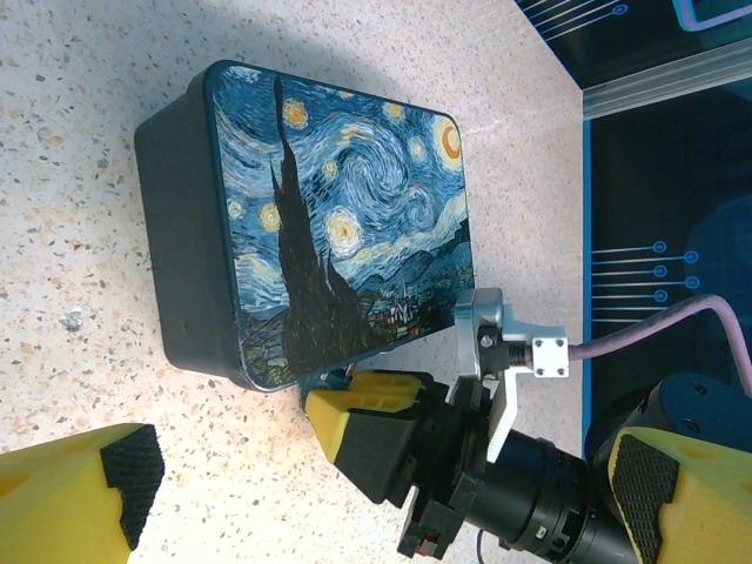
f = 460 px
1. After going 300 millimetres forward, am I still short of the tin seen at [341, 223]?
No.
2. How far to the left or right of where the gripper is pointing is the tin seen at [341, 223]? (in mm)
20 millimetres left.
